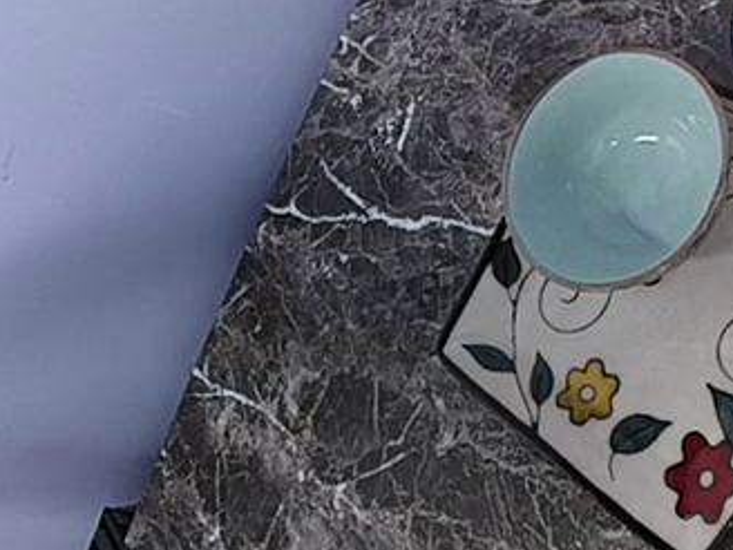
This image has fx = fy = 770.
In the depth comparison of the point at (499, 269) and the point at (195, 197), the closer one is the point at (499, 269).
Between the point at (101, 508) and the point at (439, 193), the lens is nearest to the point at (439, 193).
The point at (260, 311) is farther from the camera than the point at (611, 311) by 235 mm.
The straight-line distance between the point at (573, 193) and the point at (439, 193) is 147 mm.
From where the picture was taken, the point at (573, 193) is about 381 mm away.
